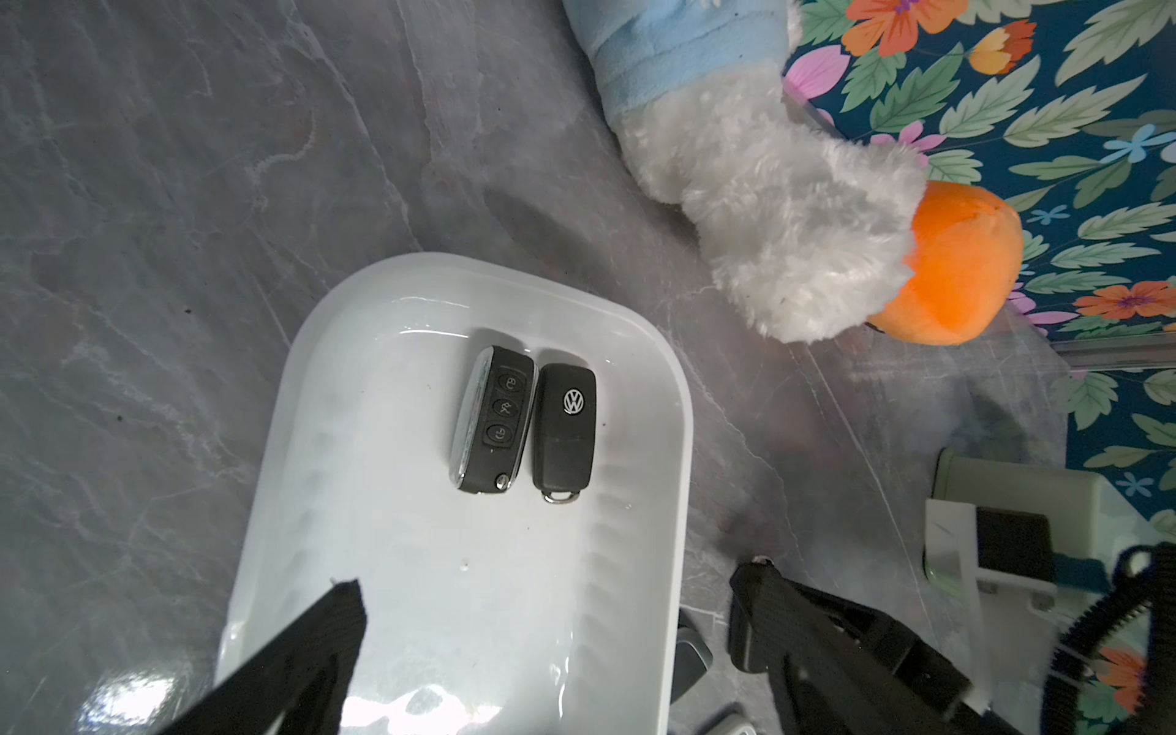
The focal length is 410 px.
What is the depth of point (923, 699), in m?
0.176
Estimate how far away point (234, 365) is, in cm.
17.3
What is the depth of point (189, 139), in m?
0.171
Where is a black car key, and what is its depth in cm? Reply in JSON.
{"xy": [565, 394], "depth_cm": 21.7}
